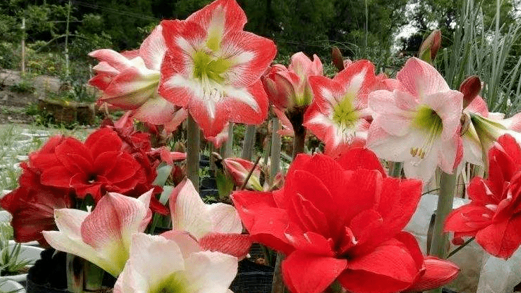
Query: Can you measure the red amaryllis flower at (x=339, y=225) to the potted plant at (x=329, y=273)?
A) 18.3 centimetres
B) 10.9 centimetres
C) 30.9 centimetres
D) 6.4 centimetres
Result: D) 6.4 centimetres
Query: Depth to the red amaryllis flower at (x=339, y=225), please.
A) 41.0 centimetres
B) 67.5 centimetres
Result: B) 67.5 centimetres
